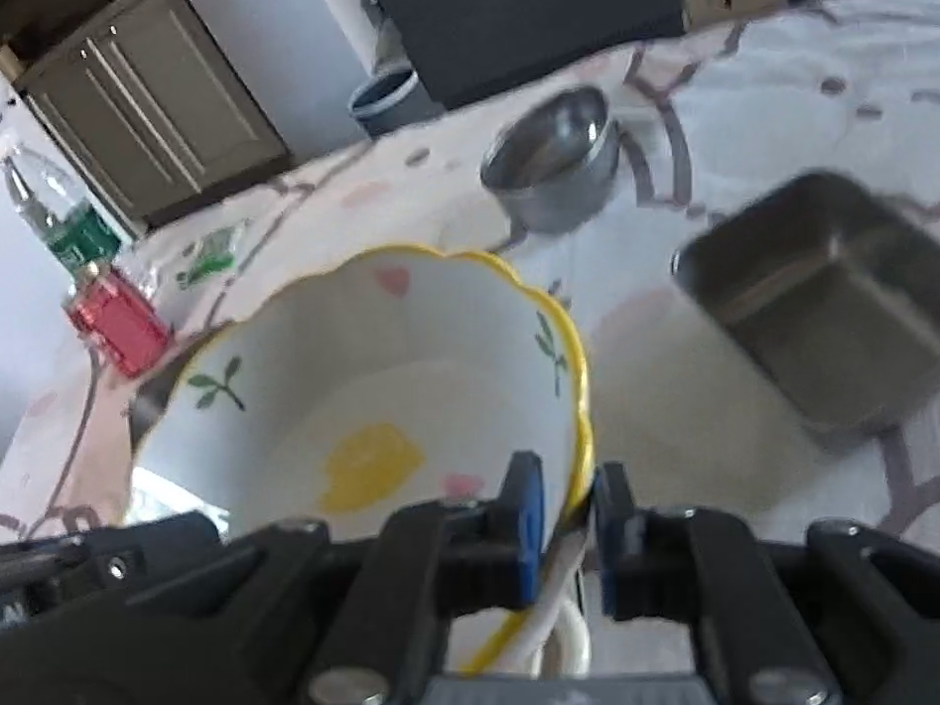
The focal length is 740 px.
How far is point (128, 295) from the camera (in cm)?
53.7
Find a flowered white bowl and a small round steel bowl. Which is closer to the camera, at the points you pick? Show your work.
Flowered white bowl: at (389, 382), depth ≈ 20.6 cm
Small round steel bowl: at (577, 171), depth ≈ 44.0 cm
Comparison: 20.6 < 44.0
Answer: flowered white bowl
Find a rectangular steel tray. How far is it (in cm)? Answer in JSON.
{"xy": [853, 310], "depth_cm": 34.7}
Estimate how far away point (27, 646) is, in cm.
5.2
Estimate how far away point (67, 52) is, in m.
2.128
